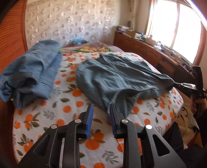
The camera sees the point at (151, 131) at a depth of 0.054 meters.
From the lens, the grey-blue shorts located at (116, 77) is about 0.245 meters away.
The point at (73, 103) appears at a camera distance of 0.176 meters.
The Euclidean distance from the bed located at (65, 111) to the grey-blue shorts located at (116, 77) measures 0.175 meters.
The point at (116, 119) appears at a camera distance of 0.077 meters.
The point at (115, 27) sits 1.658 meters from the camera.
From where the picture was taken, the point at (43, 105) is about 0.157 meters away.
